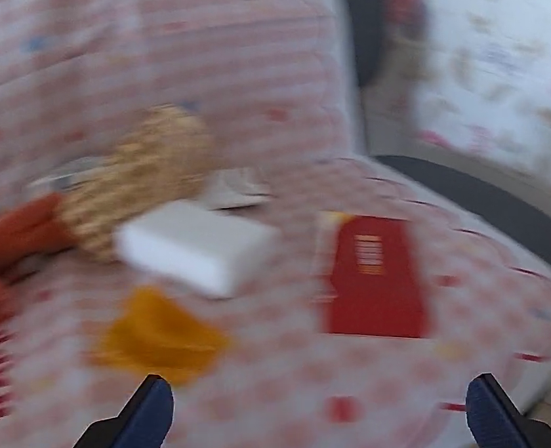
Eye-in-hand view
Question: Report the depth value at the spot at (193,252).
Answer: 274 mm

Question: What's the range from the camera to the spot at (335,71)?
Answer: 496 mm

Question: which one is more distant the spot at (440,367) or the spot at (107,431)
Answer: The spot at (440,367)

